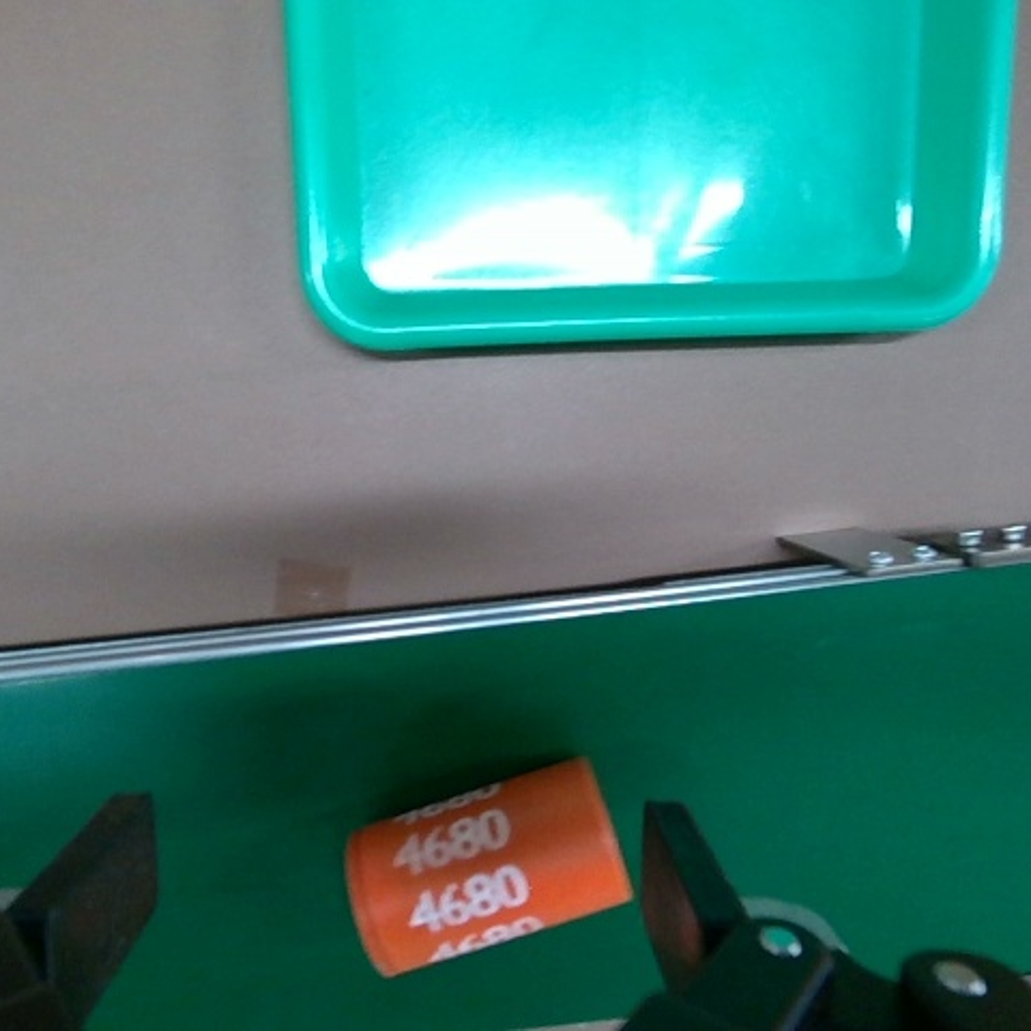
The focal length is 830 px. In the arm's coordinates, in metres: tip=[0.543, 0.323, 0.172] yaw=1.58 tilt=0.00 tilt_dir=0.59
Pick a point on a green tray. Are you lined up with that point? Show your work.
Green tray: at (529, 170)
Spot straight below the gripper: (423, 664)
Offset right in the picture ≈ 0.041 m
Offset up in the picture ≈ 0.172 m
Picture right, in the arm's axes = (cos(yaw), sin(yaw)) = (cos(1.58), sin(1.58)) = (-0.009, 1.000)
Picture up, in the arm's axes = (-sin(yaw), cos(yaw)) = (-1.000, -0.009)
Move = offset right · picture right + offset up · picture up = 0.041 · (-0.009, 1.000) + 0.172 · (-1.000, -0.009) = (-0.172, 0.039) m
New position = tip + move = (0.543, 0.323) + (-0.172, 0.039) = (0.371, 0.362) m
Length of the move = √((-0.172)² + 0.039²) = 0.176 m
Lined up (within 0.02 m)? 0.176 ≥ 0.02, so no
